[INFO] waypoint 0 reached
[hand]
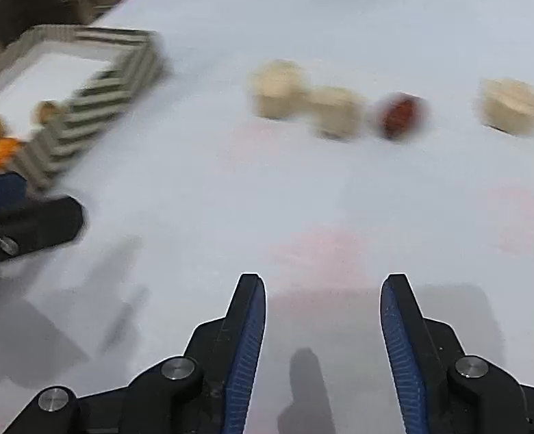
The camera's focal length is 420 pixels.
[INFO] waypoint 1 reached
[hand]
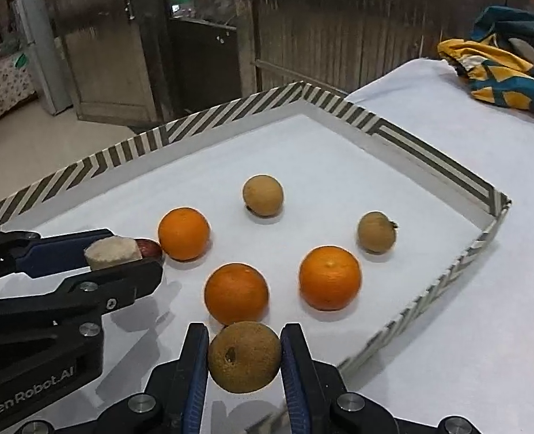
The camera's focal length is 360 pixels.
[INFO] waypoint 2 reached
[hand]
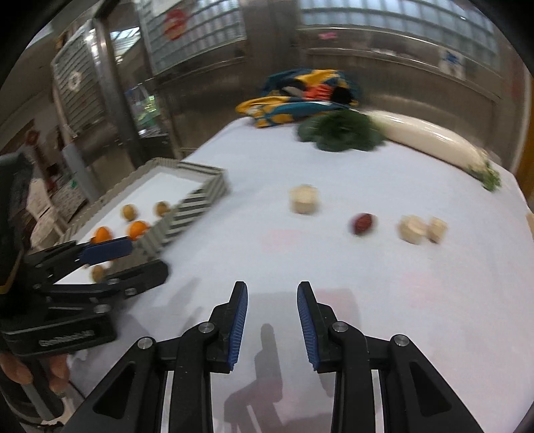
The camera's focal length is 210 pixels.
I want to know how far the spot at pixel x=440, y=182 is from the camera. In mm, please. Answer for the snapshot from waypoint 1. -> 249 mm
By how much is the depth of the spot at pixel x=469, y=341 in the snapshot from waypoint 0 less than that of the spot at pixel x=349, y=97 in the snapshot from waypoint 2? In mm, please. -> 292 mm
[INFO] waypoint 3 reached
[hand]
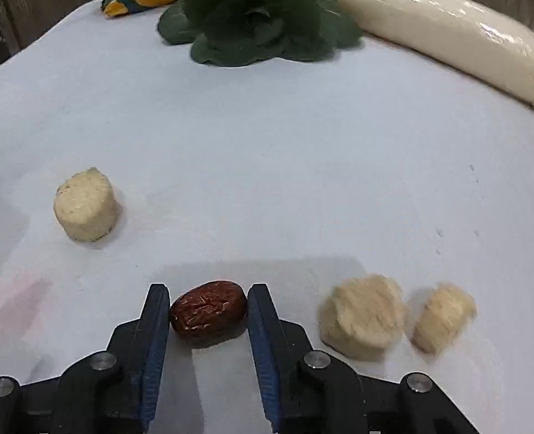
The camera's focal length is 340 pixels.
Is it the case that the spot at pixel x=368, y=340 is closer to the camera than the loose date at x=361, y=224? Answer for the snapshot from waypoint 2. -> yes
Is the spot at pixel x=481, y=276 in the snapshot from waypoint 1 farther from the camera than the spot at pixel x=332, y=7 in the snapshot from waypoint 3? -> no
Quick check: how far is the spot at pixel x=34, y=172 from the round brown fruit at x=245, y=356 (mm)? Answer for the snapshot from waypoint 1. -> 2195 mm
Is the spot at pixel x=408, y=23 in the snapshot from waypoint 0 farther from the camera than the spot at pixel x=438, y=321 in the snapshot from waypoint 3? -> yes
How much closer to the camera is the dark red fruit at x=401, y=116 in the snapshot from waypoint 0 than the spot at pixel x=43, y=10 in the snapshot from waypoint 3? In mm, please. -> 475 mm
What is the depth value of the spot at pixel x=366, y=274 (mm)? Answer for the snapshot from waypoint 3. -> 141 mm
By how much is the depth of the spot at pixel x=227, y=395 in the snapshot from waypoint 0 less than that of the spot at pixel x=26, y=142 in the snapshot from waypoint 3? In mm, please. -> 117 mm
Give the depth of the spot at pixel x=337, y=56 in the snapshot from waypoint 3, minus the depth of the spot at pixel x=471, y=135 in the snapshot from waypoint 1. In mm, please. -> -76 mm
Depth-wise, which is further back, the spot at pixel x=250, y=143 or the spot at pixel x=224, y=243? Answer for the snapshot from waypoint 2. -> the spot at pixel x=250, y=143
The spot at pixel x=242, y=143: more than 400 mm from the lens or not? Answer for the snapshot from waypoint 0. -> no
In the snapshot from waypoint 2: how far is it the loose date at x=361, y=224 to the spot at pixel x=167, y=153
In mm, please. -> 1650 mm
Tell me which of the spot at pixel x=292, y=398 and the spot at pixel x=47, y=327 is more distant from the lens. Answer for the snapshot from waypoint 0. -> the spot at pixel x=47, y=327
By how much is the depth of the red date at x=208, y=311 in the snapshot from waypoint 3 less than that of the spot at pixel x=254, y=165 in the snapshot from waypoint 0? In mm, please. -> 111 mm
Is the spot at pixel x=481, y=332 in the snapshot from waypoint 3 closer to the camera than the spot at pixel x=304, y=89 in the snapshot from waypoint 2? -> yes
